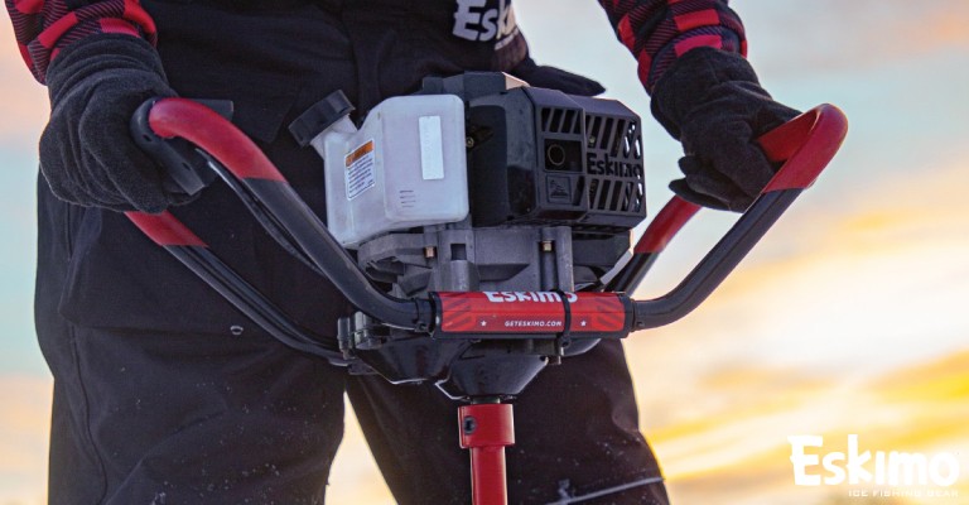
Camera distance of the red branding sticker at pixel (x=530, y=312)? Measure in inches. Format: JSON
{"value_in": 61.5}
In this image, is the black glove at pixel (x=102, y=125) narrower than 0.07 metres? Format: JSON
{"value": false}
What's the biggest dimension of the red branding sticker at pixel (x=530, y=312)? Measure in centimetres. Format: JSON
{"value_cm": 14.0}
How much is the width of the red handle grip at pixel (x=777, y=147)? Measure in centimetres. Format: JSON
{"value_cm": 4.6}
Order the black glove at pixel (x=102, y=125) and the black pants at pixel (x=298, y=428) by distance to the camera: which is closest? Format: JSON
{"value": "black glove"}
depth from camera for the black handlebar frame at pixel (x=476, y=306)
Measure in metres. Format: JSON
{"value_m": 1.547}
